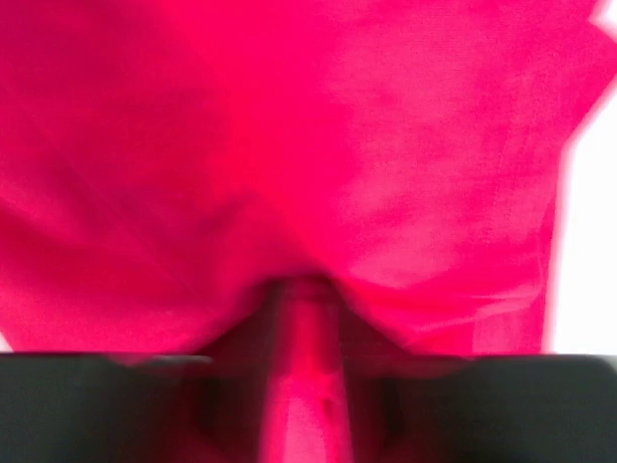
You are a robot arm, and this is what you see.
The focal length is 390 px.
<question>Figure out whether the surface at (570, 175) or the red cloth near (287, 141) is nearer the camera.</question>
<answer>The red cloth near (287, 141).</answer>
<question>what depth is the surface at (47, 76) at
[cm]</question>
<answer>About 10.0 cm.</answer>
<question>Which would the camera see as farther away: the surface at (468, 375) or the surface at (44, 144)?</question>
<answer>The surface at (44, 144).</answer>
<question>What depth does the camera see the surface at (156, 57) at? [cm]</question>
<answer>About 10.2 cm.</answer>
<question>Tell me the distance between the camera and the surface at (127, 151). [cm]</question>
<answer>About 11.2 cm.</answer>
